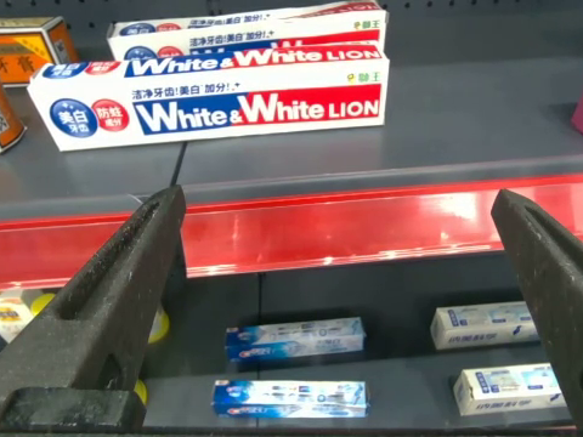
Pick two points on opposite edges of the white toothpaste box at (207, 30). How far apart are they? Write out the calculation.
True span ~ 21.3 cm
Opposite edges: (108, 36), (386, 22)
Span in the image = sqrt((386 - 108)**2 + (36 - 22)**2) = 278 px
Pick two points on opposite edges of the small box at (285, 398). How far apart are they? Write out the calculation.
True span ~ 20.5 cm
Opposite edges: (213, 398), (367, 400)
Span in the image = sqrt((367 - 213)**2 + (400 - 398)**2) = 154 px
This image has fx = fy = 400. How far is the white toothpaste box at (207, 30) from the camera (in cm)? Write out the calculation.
Depth = focal length * true span / span in the image = 400 * 21.3 / 278 = 30.6 cm
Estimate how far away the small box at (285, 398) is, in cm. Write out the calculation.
Depth = focal length * true span / span in the image = 400 * 20.5 / 154 = 53.2 cm
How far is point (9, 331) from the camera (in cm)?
56.7
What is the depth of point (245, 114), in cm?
24.9
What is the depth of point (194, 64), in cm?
23.4
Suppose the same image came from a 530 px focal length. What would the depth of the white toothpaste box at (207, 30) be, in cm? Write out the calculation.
Depth = focal length * true span / span in the image = 530 * 21.3 / 278 = 40.6 cm
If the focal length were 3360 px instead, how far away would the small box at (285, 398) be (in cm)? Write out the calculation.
Depth = focal length * true span / span in the image = 3360 * 20.5 / 154 = 447.3 cm
